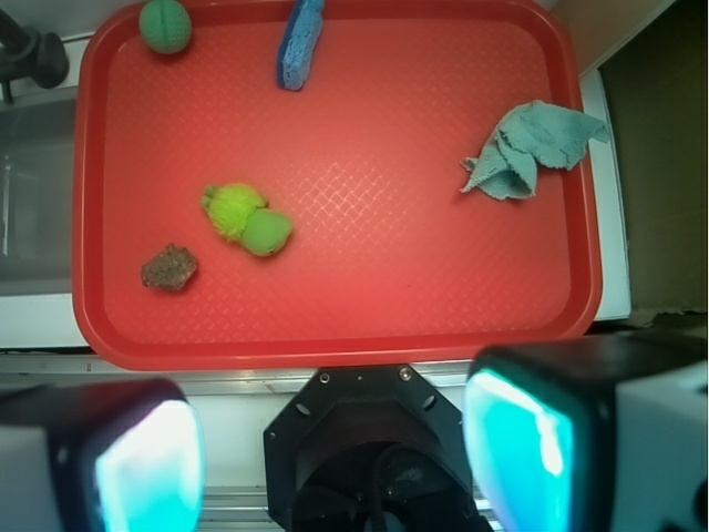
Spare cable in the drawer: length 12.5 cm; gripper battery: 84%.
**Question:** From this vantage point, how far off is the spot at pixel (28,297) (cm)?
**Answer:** 29.6

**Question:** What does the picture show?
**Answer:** A robot gripper's view of a red tray holding a blue sponge, a teal cloth, a brown rock-like lump, a green textured ball and a fuzzy green toy.

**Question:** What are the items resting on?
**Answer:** A red plastic tray

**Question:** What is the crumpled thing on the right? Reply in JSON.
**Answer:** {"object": "cloth"}

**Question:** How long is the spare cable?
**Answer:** 12.5 cm

